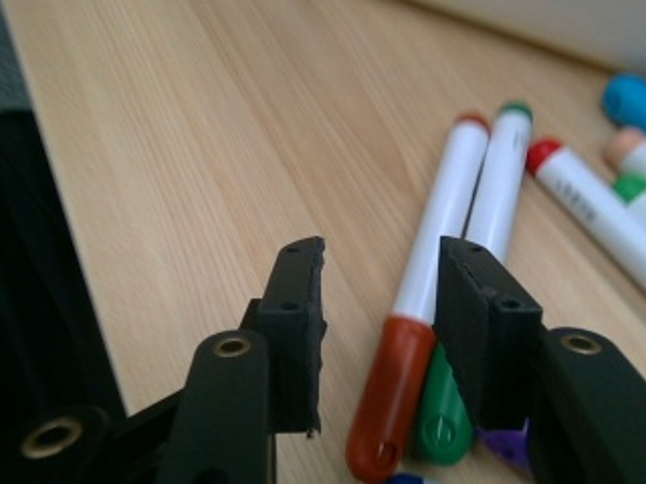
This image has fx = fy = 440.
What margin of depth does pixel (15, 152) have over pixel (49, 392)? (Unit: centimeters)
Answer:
Just about 5.8cm.
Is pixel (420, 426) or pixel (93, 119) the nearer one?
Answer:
Should be pixel (420, 426).
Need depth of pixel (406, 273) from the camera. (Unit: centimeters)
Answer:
It's 14.6cm away.
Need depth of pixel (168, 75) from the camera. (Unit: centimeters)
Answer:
20.1cm or so.
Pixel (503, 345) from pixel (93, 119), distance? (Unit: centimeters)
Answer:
Somewhere around 19.0cm.
